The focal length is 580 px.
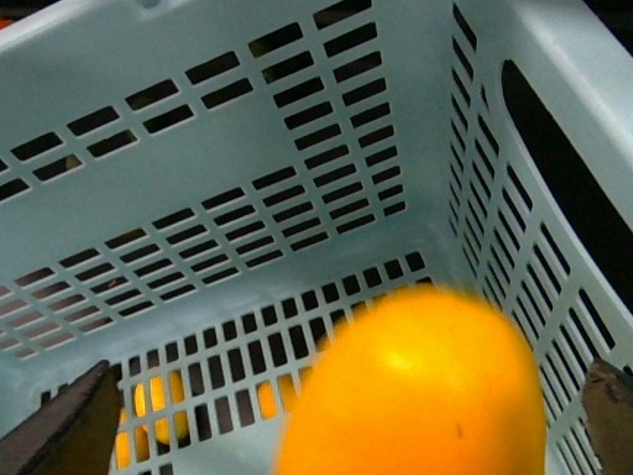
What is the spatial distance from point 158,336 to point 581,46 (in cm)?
30.0

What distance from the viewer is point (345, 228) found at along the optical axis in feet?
1.186

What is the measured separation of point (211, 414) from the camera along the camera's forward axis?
34.2 centimetres

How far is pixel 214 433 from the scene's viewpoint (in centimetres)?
33.7

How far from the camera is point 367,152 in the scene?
0.316 metres

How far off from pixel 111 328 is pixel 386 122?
218 millimetres

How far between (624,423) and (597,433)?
1.1 cm

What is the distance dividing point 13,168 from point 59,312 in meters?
0.119

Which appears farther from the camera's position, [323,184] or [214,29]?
[323,184]

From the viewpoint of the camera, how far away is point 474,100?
0.766 feet

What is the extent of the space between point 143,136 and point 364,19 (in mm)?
112

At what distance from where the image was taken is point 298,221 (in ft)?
1.141

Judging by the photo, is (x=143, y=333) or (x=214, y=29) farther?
(x=143, y=333)

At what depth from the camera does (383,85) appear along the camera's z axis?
0.948 feet

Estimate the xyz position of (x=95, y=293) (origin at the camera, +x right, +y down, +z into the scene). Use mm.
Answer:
(-136, 34, 351)

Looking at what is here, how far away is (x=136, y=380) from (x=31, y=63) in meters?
0.210

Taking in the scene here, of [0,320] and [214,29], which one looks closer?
[214,29]

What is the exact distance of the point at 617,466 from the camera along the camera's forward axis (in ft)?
0.302

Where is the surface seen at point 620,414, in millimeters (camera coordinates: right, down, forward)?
(46, 27, 90)

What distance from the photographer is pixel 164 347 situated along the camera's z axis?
1.222 feet

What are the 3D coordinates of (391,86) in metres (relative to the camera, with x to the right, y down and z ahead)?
(0.036, -0.073, 0.283)
